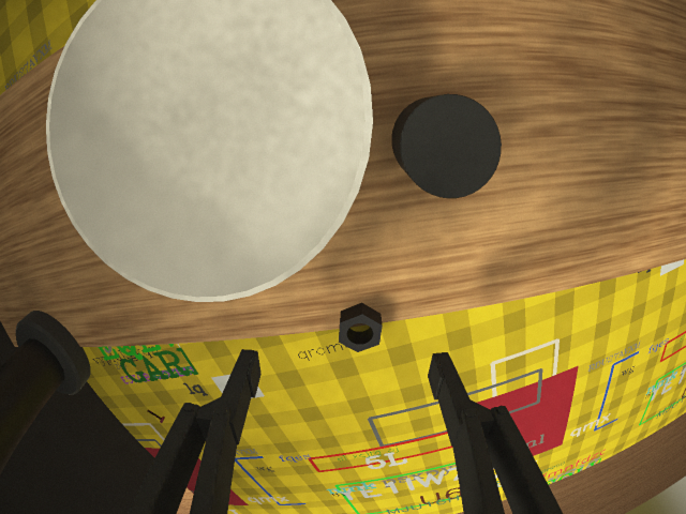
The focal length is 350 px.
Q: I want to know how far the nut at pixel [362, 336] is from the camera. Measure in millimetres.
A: 217 mm
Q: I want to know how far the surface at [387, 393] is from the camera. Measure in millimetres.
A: 249 mm
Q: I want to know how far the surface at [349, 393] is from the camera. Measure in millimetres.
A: 250 mm
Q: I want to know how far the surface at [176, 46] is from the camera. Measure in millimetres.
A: 146 mm
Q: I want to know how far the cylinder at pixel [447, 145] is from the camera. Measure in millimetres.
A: 142 mm
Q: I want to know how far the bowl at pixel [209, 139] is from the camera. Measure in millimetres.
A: 170 mm
